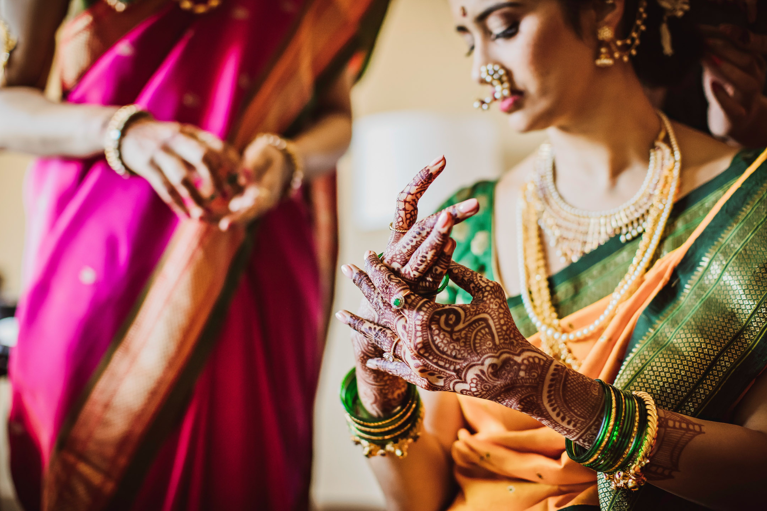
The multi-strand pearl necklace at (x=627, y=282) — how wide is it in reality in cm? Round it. I'd estimate 14 cm.
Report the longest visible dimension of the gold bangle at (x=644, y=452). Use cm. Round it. 7 cm.
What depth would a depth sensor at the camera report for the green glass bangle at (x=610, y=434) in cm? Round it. That's 59 cm.
